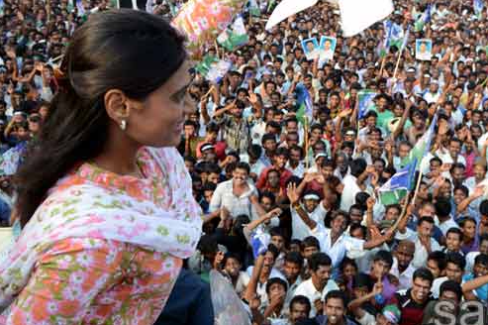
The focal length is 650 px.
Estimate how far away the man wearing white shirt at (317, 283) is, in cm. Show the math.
Opposite edges: (326, 254), (292, 296)
True size ≈ 32.6 cm
Size in pixels = √((326 - 292)² + (296 - 254)²) = 54 px
Depth = focal length · true size / size in pixels = 650 · 32.6 / 54 = 392.4 cm
